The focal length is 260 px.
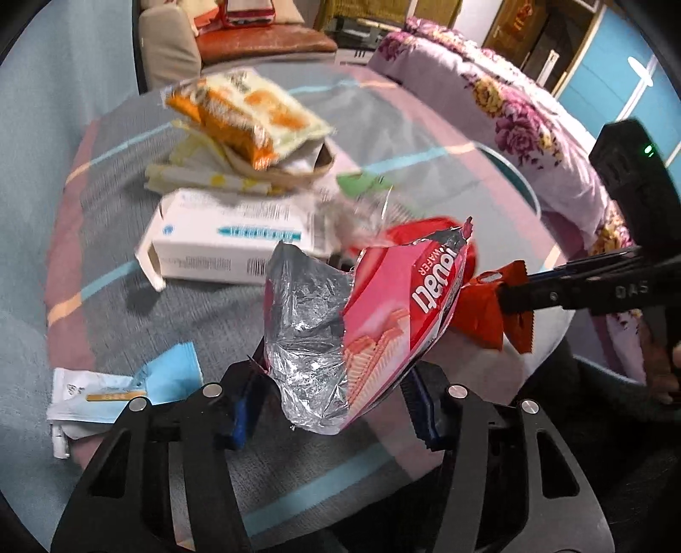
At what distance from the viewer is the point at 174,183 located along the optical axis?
18.9 cm

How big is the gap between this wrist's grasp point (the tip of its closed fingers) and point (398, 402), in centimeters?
6.9

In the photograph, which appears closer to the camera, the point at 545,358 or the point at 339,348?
the point at 339,348

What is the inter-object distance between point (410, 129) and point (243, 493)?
43.2 centimetres

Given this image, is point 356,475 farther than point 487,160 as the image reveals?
No

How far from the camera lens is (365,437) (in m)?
0.141

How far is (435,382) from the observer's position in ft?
0.267

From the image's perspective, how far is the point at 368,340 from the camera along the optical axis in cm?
8.0

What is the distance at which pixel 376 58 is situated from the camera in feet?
2.256

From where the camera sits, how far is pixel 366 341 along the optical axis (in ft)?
0.261

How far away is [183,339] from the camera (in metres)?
0.147

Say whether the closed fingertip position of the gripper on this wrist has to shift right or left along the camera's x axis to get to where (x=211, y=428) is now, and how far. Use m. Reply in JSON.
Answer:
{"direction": "left", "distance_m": 0.033}

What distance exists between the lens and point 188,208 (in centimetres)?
16.8

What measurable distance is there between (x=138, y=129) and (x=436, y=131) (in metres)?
0.434

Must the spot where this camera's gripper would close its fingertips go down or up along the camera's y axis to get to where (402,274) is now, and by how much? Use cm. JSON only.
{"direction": "up", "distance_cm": 3.6}

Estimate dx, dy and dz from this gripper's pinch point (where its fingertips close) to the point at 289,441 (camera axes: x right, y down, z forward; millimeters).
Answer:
(-26, 64, 2)

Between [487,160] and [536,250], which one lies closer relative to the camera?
[536,250]

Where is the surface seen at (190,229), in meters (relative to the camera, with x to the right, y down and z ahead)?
(-0.098, -0.033, 0.159)

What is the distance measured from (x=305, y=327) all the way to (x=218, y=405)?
1.51 inches

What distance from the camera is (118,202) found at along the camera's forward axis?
0.184 m

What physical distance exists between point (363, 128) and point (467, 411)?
0.327 m

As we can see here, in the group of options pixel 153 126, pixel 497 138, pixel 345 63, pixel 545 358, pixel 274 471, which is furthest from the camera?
pixel 345 63

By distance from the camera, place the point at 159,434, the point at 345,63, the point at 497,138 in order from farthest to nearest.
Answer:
the point at 345,63, the point at 497,138, the point at 159,434

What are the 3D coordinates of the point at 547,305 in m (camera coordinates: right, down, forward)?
(0.135, 0.018, 0.123)

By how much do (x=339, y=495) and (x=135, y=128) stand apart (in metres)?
0.453

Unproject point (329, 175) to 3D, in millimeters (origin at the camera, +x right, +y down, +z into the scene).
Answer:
(-4, -98, 239)

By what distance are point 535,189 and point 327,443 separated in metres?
0.652
